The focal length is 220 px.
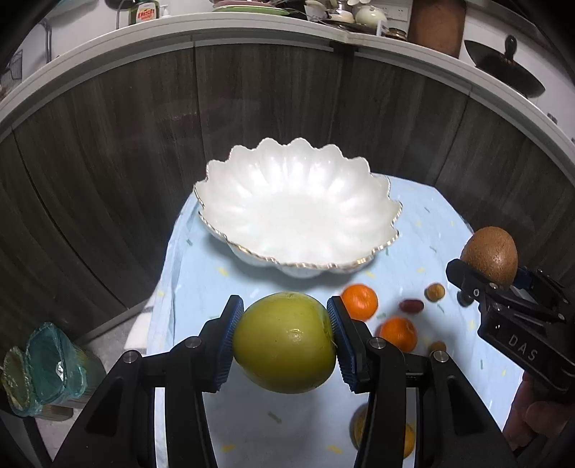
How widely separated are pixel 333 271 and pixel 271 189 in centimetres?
20.5

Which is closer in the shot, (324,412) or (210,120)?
(324,412)

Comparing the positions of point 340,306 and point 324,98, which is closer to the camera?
point 340,306

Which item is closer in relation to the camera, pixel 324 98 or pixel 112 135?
pixel 112 135

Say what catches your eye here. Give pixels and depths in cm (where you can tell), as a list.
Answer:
- kiwi (491, 257)
- green apple (284, 342): 7.7 cm
- green-lined bin (47, 367)
- yellow fruit (408, 437)
- empty white scalloped bowl (298, 209): 35.0 cm
- blue cloth (431, 223): 36.1 cm

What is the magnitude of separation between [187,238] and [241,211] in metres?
0.092

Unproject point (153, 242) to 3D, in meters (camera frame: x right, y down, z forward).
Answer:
(-0.348, -0.007, 0.512)

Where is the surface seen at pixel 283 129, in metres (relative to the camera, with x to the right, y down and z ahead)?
(-0.003, -0.321, 0.555)

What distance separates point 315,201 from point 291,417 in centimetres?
31.8

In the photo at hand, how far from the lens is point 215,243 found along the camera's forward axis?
29.0cm

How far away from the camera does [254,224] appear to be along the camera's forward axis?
0.317 meters

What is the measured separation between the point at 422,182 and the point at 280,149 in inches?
15.88

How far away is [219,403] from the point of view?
167 millimetres

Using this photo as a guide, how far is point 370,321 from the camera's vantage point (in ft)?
0.779

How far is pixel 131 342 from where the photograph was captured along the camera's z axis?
0.193 meters

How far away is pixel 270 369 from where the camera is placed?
76 millimetres

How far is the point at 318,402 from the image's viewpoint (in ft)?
0.574

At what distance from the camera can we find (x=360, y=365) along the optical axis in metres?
0.065
